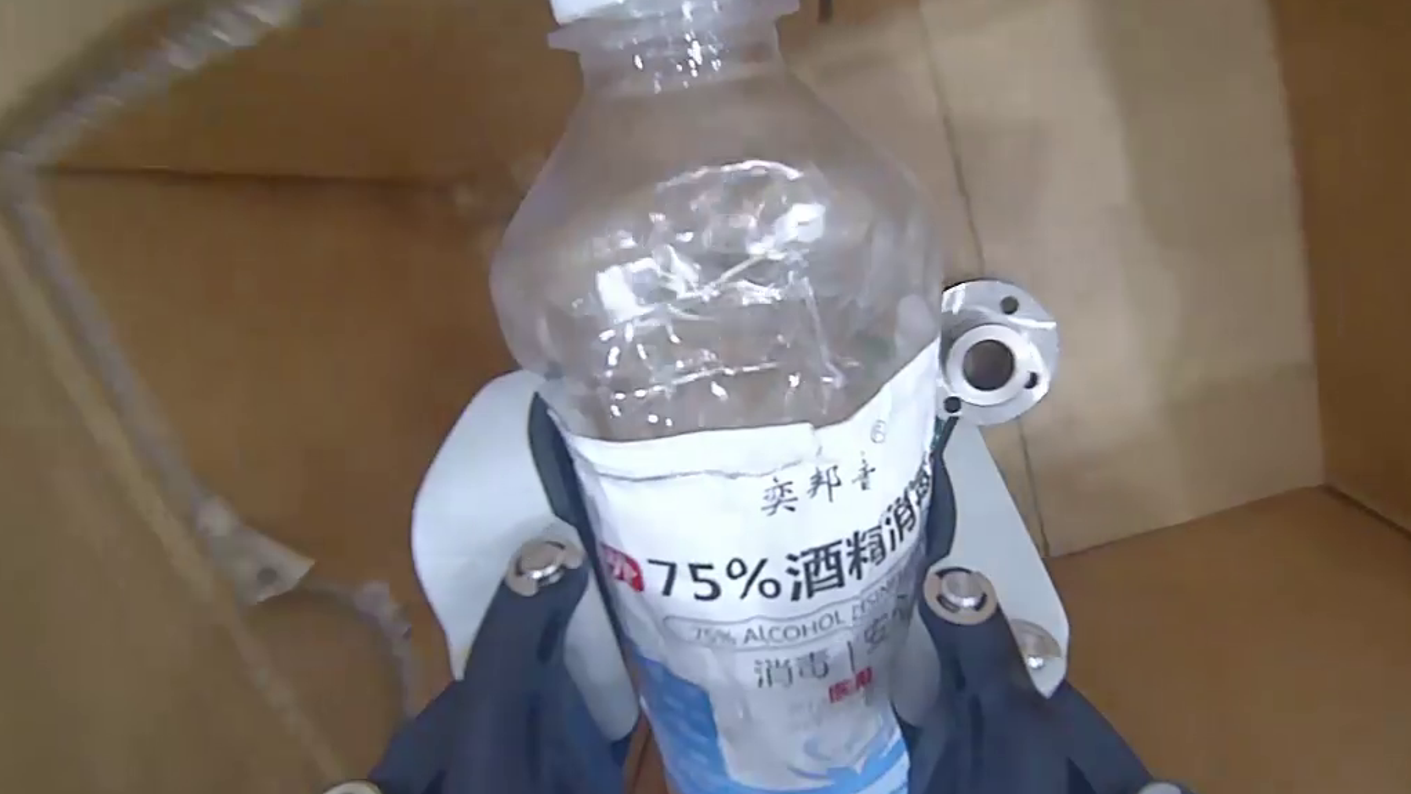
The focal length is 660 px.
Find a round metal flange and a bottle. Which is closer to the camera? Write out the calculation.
Round metal flange: pixel (998, 336), depth ≈ 23.8 cm
Bottle: pixel (715, 281), depth ≈ 7.7 cm
Depths: 7.7 < 23.8
Closer to the camera: bottle
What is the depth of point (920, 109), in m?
0.226
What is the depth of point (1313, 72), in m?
0.202
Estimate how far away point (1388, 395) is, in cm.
21.3
